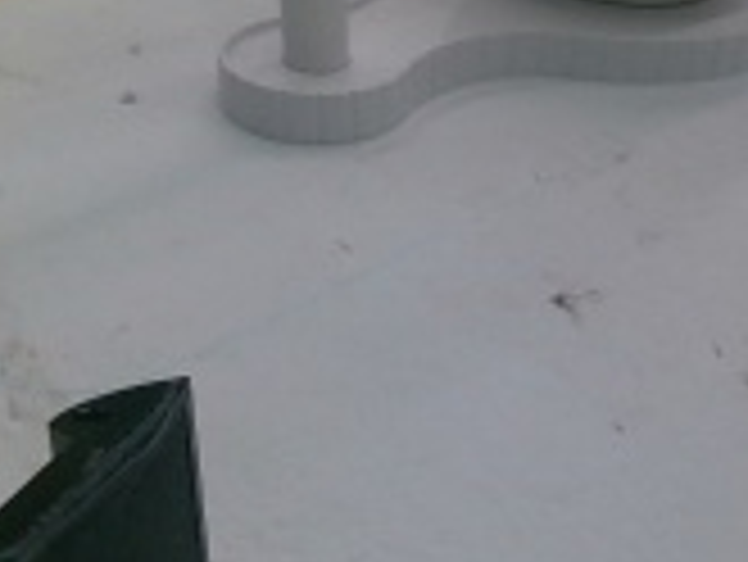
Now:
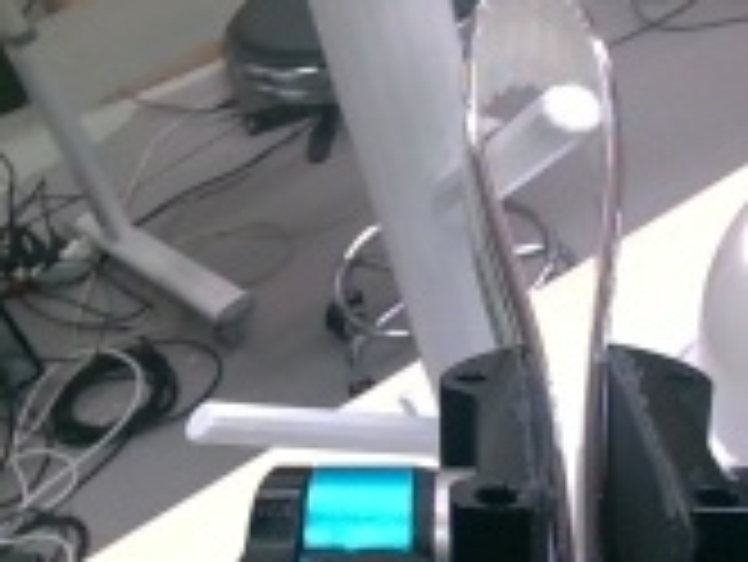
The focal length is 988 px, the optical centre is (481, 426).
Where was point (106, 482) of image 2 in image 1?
out of view
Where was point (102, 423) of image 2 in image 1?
out of view
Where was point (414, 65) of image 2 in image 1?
out of view
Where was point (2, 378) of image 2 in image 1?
out of view
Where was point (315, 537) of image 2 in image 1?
on the gripper
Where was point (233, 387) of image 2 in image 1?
out of view
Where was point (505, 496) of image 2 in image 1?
on the gripper
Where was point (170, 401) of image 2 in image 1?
out of view
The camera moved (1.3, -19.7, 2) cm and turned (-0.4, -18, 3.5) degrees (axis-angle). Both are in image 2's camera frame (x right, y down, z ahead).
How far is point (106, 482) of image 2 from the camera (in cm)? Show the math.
Same point in image 1: out of view, so can't triangulate
Estimated depth ≈ 138.0 cm
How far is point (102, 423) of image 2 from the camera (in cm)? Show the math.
Same point in image 1: out of view, so can't triangulate
Estimated depth ≈ 146.3 cm
